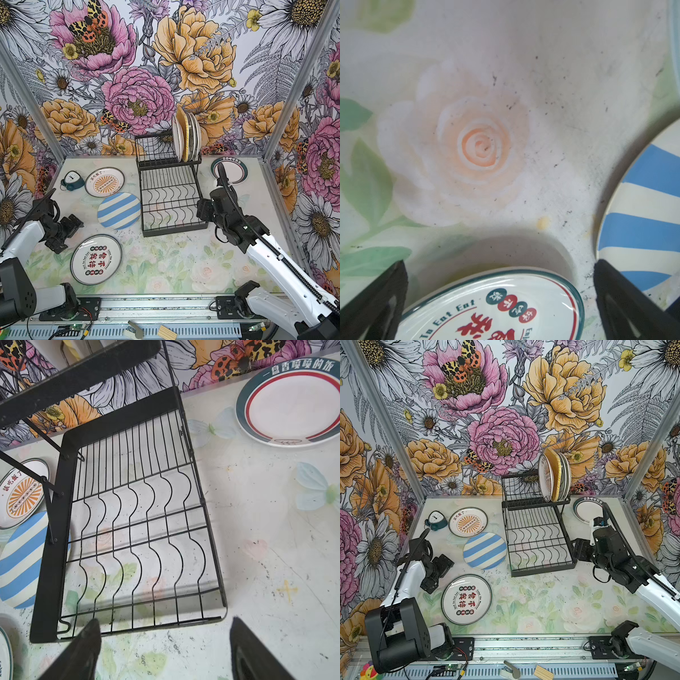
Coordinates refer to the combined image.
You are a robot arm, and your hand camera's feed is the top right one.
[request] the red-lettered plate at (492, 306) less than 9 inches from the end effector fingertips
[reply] Yes.
